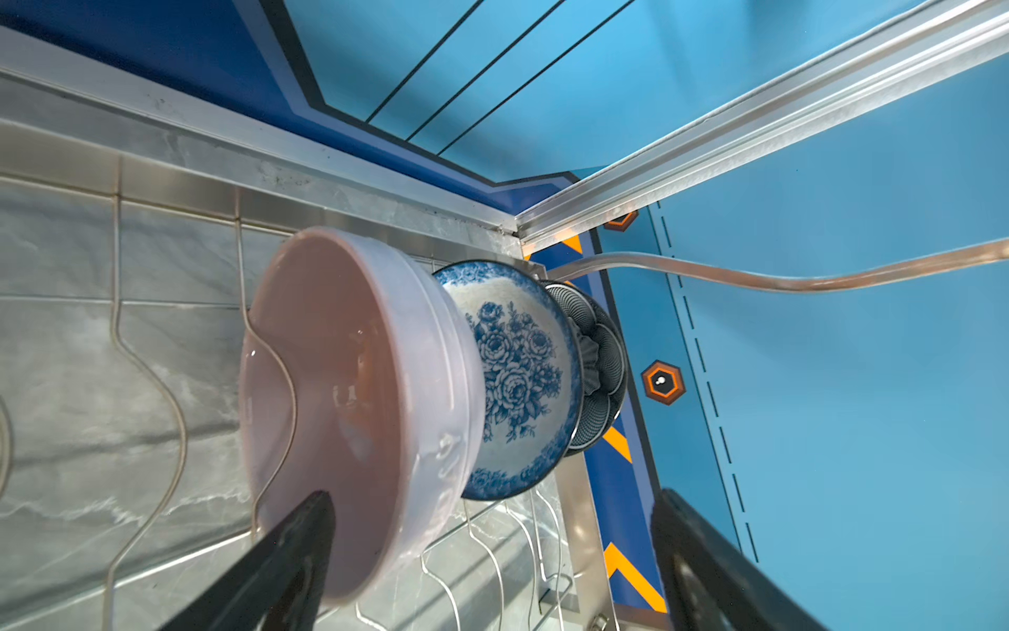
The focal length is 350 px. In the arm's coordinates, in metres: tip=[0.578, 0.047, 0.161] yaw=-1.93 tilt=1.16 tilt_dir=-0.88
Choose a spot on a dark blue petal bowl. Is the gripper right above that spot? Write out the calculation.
Dark blue petal bowl: pixel (600, 361)
Going straight down, the gripper lands at: (455, 508)
Offset right in the image ≈ 0.157 m
Offset up in the image ≈ 0.086 m
Image right, in the arm's axes = (cos(yaw), sin(yaw)) = (cos(-1.93), sin(-1.93)) = (-0.352, -0.936)
Image up, in the arm's axes = (-sin(yaw), cos(yaw)) = (0.936, -0.352)
Move = offset right * image right + offset up * image up = 0.157 * (-0.352, -0.936) + 0.086 * (0.936, -0.352) = (0.025, -0.177) m
Goal = tip + move = (0.578, 0.047) + (0.025, -0.177) = (0.603, -0.130) m
Length of the move = sqrt(0.025^2 + (-0.177)^2) = 0.179 m
Lined up (within 0.02 m)? 0.179 >= 0.02, so no
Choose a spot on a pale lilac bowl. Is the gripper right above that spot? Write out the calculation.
Pale lilac bowl: pixel (349, 383)
Going straight down, the gripper lands at: (455, 508)
Offset right in the image ≈ -0.006 m
Offset up in the image ≈ 0.045 m
Image right, in the arm's axes = (cos(yaw), sin(yaw)) = (cos(-1.93), sin(-1.93)) = (-0.352, -0.936)
Image up, in the arm's axes = (-sin(yaw), cos(yaw)) = (0.936, -0.352)
Move = offset right * image right + offset up * image up = -0.006 * (-0.352, -0.936) + 0.045 * (0.936, -0.352) = (0.044, -0.010) m
Goal = tip + move = (0.578, 0.047) + (0.044, -0.010) = (0.622, 0.037) m
Length of the move = sqrt(0.044^2 + (-0.010)^2) = 0.045 m
Lined up (within 0.02 m)? 0.045 >= 0.02, so no
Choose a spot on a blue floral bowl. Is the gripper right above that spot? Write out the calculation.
Blue floral bowl: pixel (513, 372)
Going straight down, the gripper lands at: (455, 508)
Offset right in the image ≈ 0.092 m
Offset up in the image ≈ 0.070 m
Image right, in the arm's axes = (cos(yaw), sin(yaw)) = (cos(-1.93), sin(-1.93)) = (-0.352, -0.936)
Image up, in the arm's axes = (-sin(yaw), cos(yaw)) = (0.936, -0.352)
Move = offset right * image right + offset up * image up = 0.092 * (-0.352, -0.936) + 0.070 * (0.936, -0.352) = (0.033, -0.111) m
Goal = tip + move = (0.578, 0.047) + (0.033, -0.111) = (0.611, -0.064) m
Length of the move = sqrt(0.033^2 + (-0.111)^2) = 0.116 m
Lined up (within 0.02 m)? 0.116 >= 0.02, so no
